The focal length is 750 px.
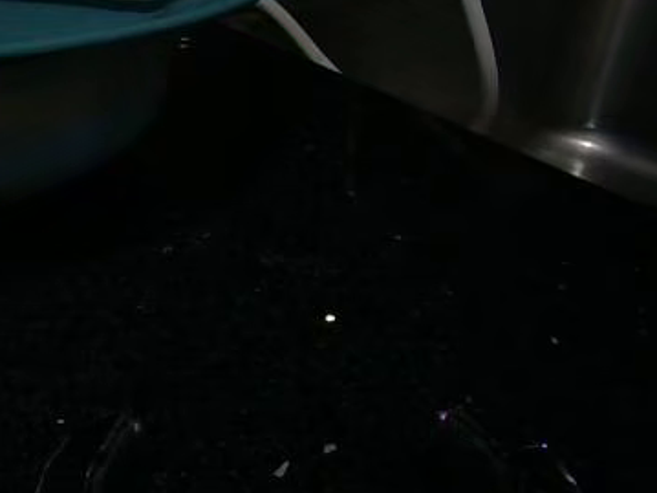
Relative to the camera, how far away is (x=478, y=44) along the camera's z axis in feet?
1.552

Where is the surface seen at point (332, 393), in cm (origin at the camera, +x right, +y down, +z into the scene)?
(0.0, 2.5, 12.5)

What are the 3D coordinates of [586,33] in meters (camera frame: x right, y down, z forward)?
(0.234, -0.193, 0.743)

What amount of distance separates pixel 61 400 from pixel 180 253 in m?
0.048

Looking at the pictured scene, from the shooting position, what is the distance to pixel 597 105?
0.773m

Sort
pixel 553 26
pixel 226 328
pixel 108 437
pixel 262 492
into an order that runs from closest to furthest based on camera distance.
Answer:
1. pixel 108 437
2. pixel 262 492
3. pixel 226 328
4. pixel 553 26

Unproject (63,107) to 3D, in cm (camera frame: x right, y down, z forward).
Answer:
(-5.3, -2.8, 14.6)

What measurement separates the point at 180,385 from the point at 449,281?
0.061 meters

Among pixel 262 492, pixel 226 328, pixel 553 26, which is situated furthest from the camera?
pixel 553 26

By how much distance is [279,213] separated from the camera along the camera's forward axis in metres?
0.175

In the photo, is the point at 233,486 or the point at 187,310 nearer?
the point at 233,486

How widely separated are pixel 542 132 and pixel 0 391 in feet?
2.381

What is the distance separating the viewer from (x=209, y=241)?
0.162 meters

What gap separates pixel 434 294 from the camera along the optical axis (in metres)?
0.152

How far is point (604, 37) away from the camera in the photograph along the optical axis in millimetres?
745

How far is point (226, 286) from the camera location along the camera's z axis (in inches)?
5.85

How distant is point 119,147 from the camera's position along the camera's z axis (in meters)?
0.164

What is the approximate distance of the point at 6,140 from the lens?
15.5 centimetres

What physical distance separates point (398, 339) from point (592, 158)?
687mm

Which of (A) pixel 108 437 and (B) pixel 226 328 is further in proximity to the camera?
(B) pixel 226 328

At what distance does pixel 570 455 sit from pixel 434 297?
1.68 inches

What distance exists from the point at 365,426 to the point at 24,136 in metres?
0.086

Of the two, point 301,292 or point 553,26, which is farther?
point 553,26
